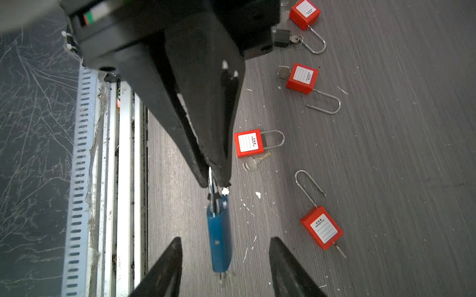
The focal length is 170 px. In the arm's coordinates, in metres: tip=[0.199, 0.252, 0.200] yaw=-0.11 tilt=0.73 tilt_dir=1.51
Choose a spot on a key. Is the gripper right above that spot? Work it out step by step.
Key: at (250, 165)
Where the gripper would land: (226, 240)
Offset right in the picture ≈ 0.034 m
Offset up in the picture ≈ 0.074 m
Picture right, in the arm's axes = (cos(yaw), sin(yaw)) = (cos(-0.11), sin(-0.11)) = (0.994, -0.110)
Picture up, in the arm's axes = (-sin(yaw), cos(yaw)) = (0.110, 0.994)
Move = offset right × picture right + offset up × picture up = 0.034 × (0.994, -0.110) + 0.074 × (0.110, 0.994) = (0.042, 0.070) m
Target = tip + move = (0.199, 0.252) + (0.042, 0.070) = (0.241, 0.322) m
Length of the move = √(0.042² + 0.070²) = 0.082 m
Lined up (within 0.02 m)? 0.082 ≥ 0.02, so no
